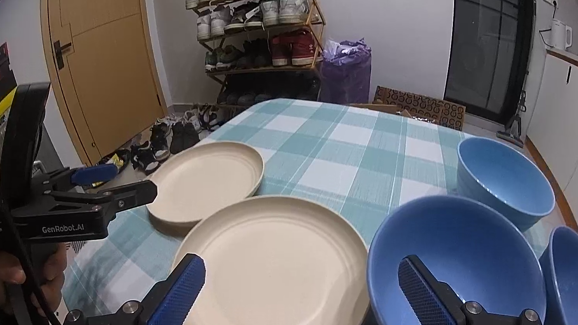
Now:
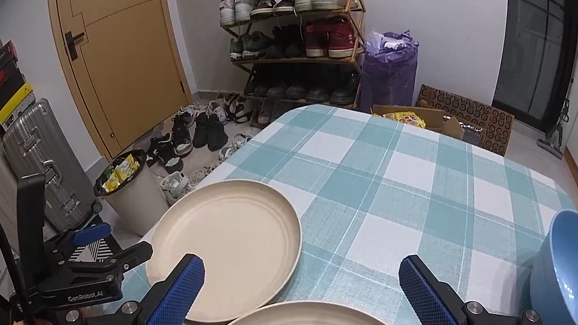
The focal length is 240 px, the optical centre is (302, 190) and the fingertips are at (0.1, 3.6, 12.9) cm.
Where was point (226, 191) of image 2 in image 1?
[208, 152]
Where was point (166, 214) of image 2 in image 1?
[161, 167]
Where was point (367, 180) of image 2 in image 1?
[316, 140]
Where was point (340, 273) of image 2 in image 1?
[293, 192]
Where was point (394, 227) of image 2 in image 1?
[337, 165]
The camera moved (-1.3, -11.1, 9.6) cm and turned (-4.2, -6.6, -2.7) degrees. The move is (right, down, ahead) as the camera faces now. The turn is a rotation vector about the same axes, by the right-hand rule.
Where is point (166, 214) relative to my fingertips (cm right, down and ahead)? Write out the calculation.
In image 1: (161, 167)
Lens distortion: too large to triangulate
Depth ~ 29.0 cm
Right of the camera ~ -18.6 cm
Down from the camera ~ 3.3 cm
From the fingertips = (right, down, depth) - fingertips = (-18.6, 3.3, 29.0) - (0.1, 3.6, 12.9) = (-18.7, -0.3, 16.1) cm
Is that point where the fingertips would close? no
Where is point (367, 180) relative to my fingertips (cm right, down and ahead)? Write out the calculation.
In image 1: (316, 140)
Lens distortion: small
Without the rotation = (316, 140) rotated by (4.2, 6.6, 2.7) degrees = (347, 122)
Disparity in y = 122 - 180 = -58 px
Pixels from centre = 122 - 190 = -68 px
Depth = (focal length * move down - pixels from centre * move ahead) / disparity = (240 * (-11.1) - (-68) * 9.6) / (-58) = (-2664 - (-652.8)) / (-58) = -2011.2 / (-58) = 34.7 cm
Right of the camera ~ 9.8 cm
Down from the camera ~ -1.5 cm
From the fingertips = (right, down, depth) - fingertips = (9.8, -1.5, 34.7) - (0.1, 3.6, 12.9) = (9.7, -5.1, 21.8) cm
Is that point where the fingertips would close? no
